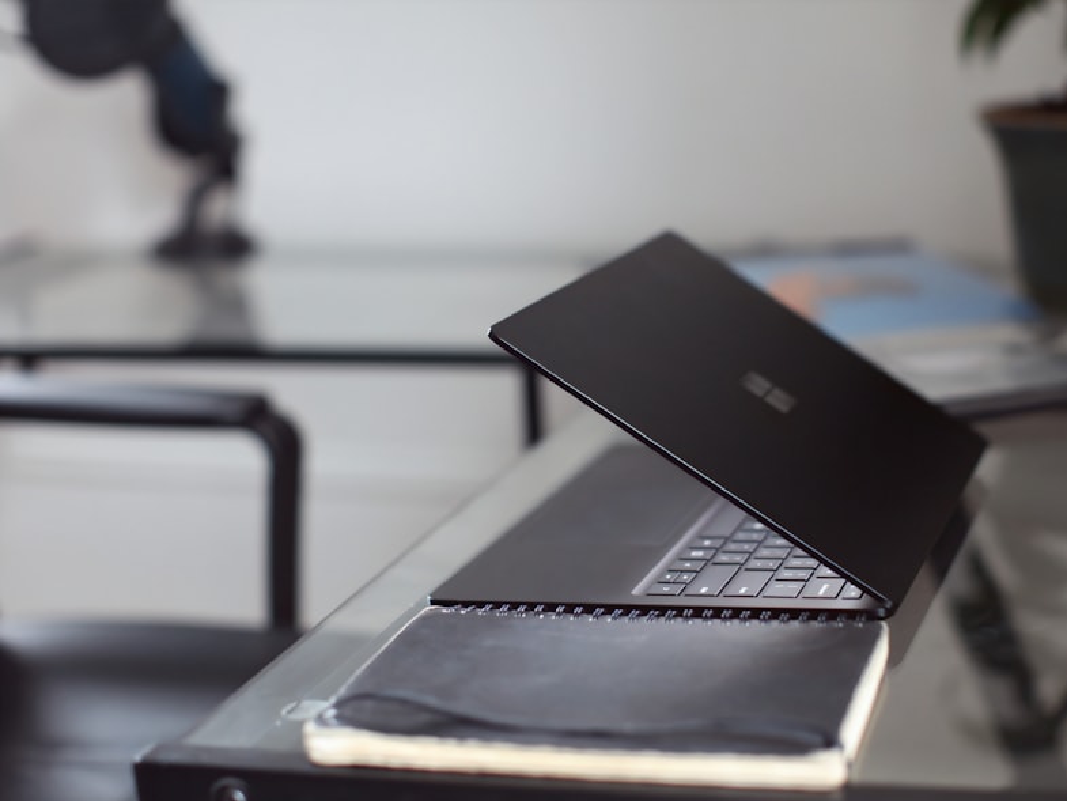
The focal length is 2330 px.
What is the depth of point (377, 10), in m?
2.130
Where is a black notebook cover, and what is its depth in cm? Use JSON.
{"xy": [610, 696], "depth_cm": 102.0}
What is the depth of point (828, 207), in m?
2.102
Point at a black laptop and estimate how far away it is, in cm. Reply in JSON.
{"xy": [721, 453], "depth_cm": 111.8}
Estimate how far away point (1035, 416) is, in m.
1.469
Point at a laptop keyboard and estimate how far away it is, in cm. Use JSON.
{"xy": [746, 566], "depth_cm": 116.1}
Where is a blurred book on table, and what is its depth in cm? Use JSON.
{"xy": [948, 328], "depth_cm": 166.2}
